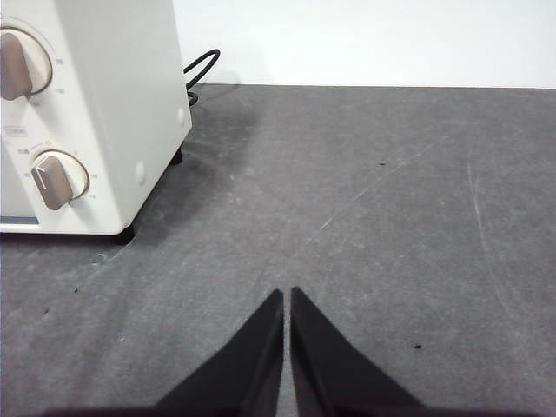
<question>So is the spot at (x=483, y=197) further from the camera than 0.18 m, would you say? (Y/N)</question>
<answer>Y</answer>
<question>How far does the camera sit from the spot at (x=141, y=323)?</question>
<answer>The depth is 0.262 m.</answer>
<question>The spot at (x=486, y=310) — depth?</question>
<answer>Depth: 0.270 m.</answer>
<question>please estimate depth for the spot at (x=269, y=207)</question>
<answer>The depth is 0.377 m.</answer>
<question>Which is closest to the camera between the spot at (x=96, y=214) and the spot at (x=523, y=141)?</question>
<answer>Going with the spot at (x=96, y=214).</answer>
<question>Between the spot at (x=200, y=124) and the spot at (x=483, y=197), how far is it?</question>
<answer>Straight line: 0.367 m.</answer>
<question>Estimate how far from the lens the spot at (x=200, y=124) is.</question>
<answer>That's 0.546 m.</answer>
